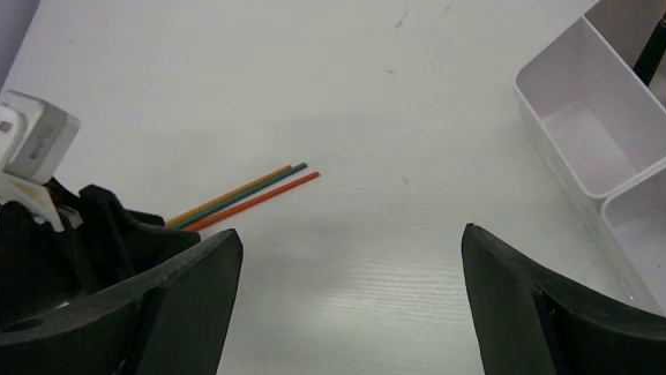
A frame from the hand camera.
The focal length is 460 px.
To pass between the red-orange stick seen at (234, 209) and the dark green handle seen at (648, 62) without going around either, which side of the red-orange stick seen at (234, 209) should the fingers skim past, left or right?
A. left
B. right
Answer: B.
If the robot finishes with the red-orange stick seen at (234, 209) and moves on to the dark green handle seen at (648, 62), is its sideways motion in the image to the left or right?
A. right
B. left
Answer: A.
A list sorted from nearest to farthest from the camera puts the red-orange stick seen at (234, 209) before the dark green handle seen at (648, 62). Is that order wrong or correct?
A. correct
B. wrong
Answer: B.
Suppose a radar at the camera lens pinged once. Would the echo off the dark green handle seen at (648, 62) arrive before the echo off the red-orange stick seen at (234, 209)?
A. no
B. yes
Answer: B.
